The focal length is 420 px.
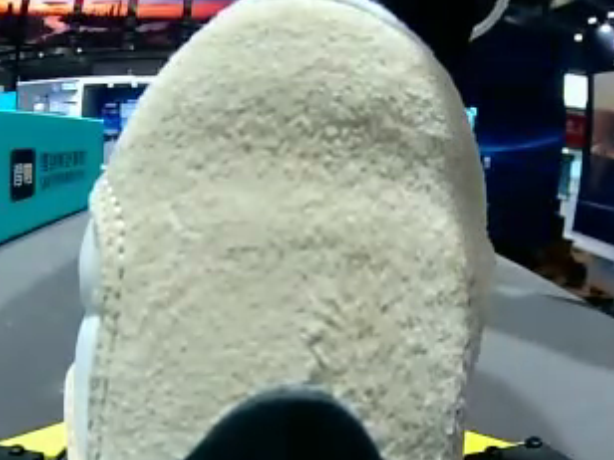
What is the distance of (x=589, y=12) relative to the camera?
346.2cm

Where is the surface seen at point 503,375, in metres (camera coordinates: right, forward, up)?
(0.111, 0.207, -0.078)

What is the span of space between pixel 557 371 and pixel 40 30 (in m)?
6.07

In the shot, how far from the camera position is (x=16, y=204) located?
1.232 feet

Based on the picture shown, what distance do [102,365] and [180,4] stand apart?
5.67 meters

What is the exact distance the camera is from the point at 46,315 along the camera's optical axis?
218 millimetres

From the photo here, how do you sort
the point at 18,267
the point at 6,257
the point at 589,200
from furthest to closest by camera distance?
the point at 589,200 > the point at 6,257 > the point at 18,267

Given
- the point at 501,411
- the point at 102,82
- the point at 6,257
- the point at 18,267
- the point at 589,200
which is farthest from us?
the point at 102,82

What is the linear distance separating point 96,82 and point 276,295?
5411 mm

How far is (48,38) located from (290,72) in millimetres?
5942

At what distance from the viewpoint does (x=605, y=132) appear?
12.243ft

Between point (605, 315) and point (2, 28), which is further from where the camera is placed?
point (2, 28)

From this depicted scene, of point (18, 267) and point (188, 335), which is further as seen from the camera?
point (18, 267)

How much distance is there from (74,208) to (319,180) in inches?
22.85

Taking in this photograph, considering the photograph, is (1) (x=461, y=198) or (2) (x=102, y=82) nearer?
(1) (x=461, y=198)

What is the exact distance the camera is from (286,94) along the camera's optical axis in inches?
2.30

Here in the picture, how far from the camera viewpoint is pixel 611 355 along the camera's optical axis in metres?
0.24

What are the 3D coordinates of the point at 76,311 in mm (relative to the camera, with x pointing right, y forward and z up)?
(-142, 231, -49)

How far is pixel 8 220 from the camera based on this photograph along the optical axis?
1.184 ft

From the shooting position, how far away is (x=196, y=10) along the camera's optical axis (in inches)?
186.31

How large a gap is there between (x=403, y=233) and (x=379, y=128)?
16 millimetres

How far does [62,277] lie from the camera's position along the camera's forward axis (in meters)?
0.28

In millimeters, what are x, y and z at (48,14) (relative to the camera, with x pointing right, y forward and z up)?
(-3273, 4259, 2951)
